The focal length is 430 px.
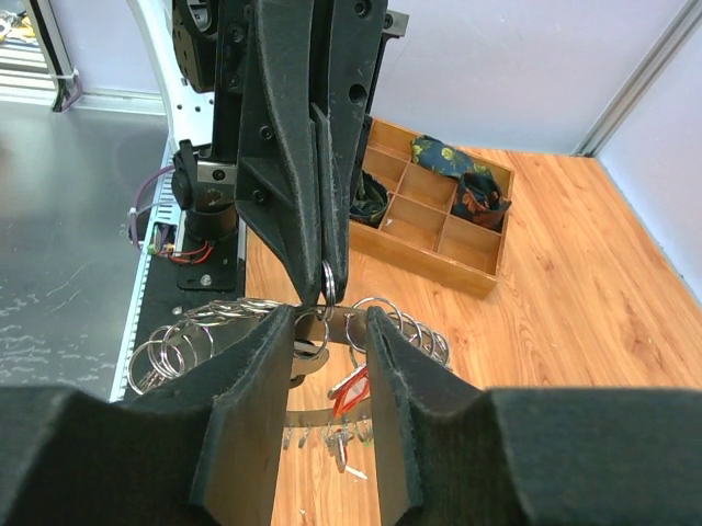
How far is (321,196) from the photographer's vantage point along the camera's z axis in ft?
0.512

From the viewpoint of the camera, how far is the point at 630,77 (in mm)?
811

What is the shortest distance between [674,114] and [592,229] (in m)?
0.254

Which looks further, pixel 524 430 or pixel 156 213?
pixel 156 213

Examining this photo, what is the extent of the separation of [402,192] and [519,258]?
213 millimetres

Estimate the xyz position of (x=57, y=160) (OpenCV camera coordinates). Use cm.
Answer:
(-41.9, -14.4, 61.0)

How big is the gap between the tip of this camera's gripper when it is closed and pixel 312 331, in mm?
15

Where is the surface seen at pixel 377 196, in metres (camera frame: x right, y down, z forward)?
(0.042, -0.088, 0.595)

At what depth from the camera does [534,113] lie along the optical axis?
0.857 meters

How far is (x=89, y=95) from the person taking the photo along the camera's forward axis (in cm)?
70.4

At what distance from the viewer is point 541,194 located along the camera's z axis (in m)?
0.780

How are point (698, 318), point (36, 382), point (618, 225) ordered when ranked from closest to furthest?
1. point (36, 382)
2. point (698, 318)
3. point (618, 225)

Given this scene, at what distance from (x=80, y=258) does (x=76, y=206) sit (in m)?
0.091

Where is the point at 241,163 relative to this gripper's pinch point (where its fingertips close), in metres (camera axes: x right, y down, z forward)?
(-0.040, -0.062, 0.038)

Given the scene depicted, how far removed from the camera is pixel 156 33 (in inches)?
16.63

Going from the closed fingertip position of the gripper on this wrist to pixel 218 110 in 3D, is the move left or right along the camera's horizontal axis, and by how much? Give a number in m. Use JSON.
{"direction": "left", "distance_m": 0.052}

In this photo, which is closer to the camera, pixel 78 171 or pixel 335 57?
pixel 335 57

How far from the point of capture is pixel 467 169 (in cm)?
69.4

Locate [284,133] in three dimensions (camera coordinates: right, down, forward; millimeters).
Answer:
(-23, -46, 154)

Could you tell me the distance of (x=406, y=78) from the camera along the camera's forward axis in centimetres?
76.9

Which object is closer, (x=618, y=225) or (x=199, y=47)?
(x=199, y=47)

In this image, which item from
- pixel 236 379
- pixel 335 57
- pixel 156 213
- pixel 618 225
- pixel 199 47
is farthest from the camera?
pixel 618 225

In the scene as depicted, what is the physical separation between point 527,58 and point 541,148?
8.95 inches

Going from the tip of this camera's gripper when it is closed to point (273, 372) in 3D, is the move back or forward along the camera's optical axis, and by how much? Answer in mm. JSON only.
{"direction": "back", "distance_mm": 44}

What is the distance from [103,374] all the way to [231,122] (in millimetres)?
365

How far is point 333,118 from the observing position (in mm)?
162

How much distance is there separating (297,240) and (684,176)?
844mm
